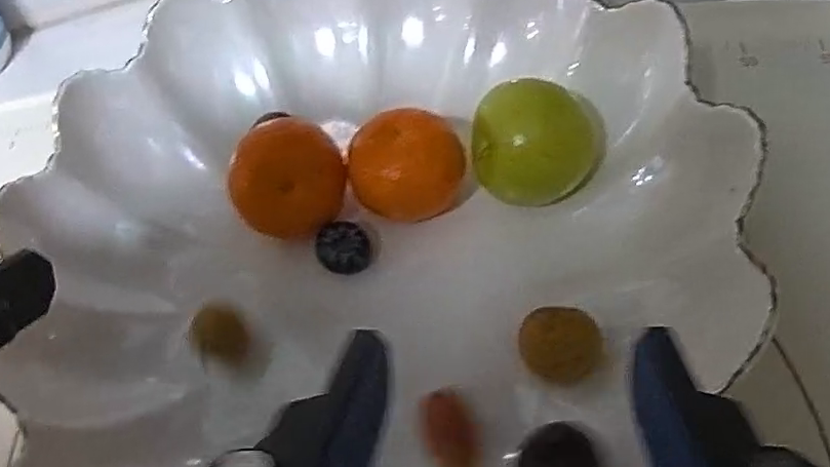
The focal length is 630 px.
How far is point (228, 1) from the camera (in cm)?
26.7
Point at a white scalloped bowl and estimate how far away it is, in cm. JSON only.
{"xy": [398, 6], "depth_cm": 27.7}
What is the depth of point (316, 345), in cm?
22.4
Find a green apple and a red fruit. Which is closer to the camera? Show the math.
Green apple: at (537, 142), depth: about 22.4 cm
Red fruit: at (449, 427), depth: about 18.9 cm
Compare the depths: 18.9 < 22.4
Closer: red fruit
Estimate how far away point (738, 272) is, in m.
0.171
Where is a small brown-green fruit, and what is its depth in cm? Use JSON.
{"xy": [221, 335], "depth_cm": 21.8}
